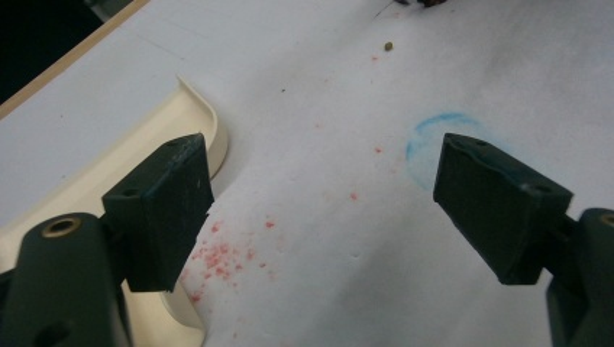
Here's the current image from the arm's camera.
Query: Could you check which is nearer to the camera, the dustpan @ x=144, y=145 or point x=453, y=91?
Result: point x=453, y=91
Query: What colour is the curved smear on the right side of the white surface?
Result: Light blue
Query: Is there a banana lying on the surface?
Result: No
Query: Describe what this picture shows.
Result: A gripper's two dark jaws are held over a white surface with scattered reddish crumbs, a coloured mark and a cream-coloured tray-like object with a raised rim.
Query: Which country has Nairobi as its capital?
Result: Kenya
